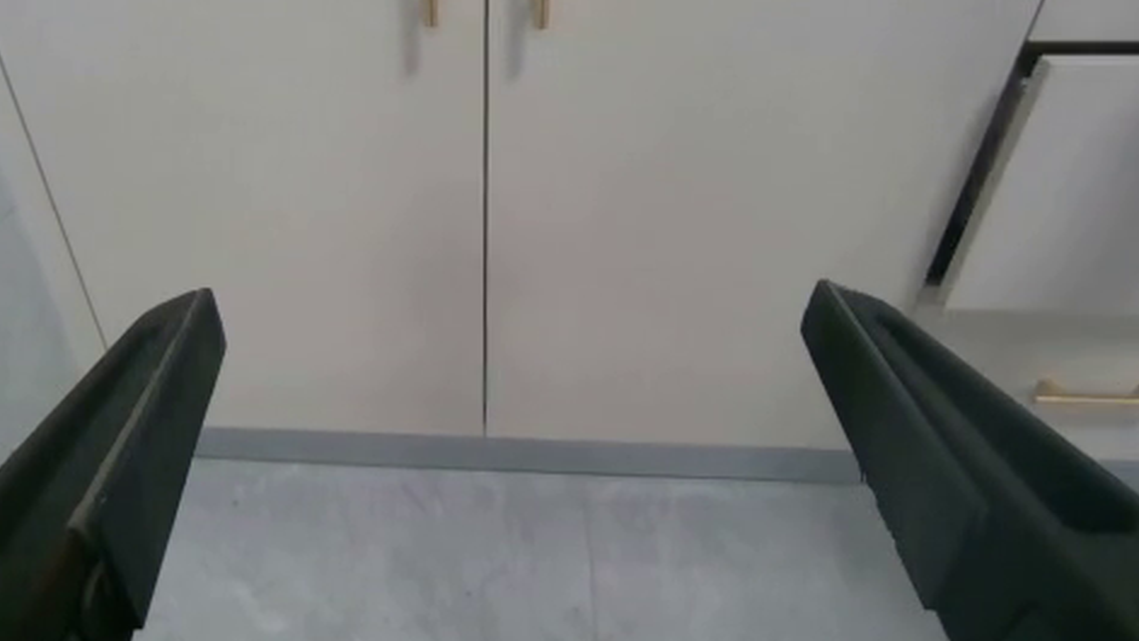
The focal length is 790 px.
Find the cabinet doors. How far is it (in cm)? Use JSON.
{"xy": [704, 119], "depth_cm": 65.1}
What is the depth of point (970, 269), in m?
0.728
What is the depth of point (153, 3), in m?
0.619
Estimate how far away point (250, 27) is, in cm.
62.7
